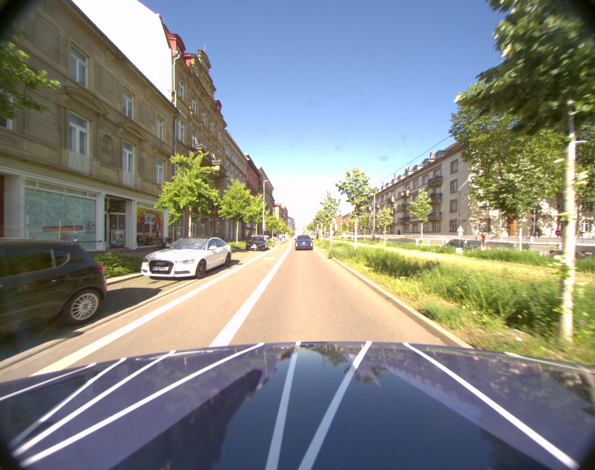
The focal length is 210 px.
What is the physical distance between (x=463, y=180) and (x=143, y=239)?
4077 centimetres

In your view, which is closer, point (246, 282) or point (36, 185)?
point (246, 282)

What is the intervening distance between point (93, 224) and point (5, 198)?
3.42 meters

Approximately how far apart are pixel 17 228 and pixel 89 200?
11.3ft

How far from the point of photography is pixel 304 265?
11.2 metres

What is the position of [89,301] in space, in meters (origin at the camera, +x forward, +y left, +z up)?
(3.76, 3.77, -1.16)

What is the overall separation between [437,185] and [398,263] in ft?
120

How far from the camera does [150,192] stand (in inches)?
613

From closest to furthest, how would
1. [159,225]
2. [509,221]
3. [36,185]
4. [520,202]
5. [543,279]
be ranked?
[543,279] → [36,185] → [520,202] → [159,225] → [509,221]

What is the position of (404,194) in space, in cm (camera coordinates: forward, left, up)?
(4954, -2507, 1028)

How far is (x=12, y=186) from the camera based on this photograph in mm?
8421

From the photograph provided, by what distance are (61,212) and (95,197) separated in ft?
6.10

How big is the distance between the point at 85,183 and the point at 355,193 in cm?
1462

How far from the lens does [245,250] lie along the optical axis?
20973 millimetres

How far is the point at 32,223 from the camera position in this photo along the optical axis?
29.9ft

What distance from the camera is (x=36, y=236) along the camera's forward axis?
9248mm

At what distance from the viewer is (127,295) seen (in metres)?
5.73

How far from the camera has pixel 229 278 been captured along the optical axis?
8359mm

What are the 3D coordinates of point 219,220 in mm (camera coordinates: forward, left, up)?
(29317, 11180, 2334)

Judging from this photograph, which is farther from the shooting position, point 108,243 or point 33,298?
point 108,243

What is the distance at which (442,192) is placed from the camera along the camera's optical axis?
36176 mm

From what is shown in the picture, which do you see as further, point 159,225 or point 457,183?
point 457,183

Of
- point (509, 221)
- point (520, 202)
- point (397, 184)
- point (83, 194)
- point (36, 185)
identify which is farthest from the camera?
point (397, 184)
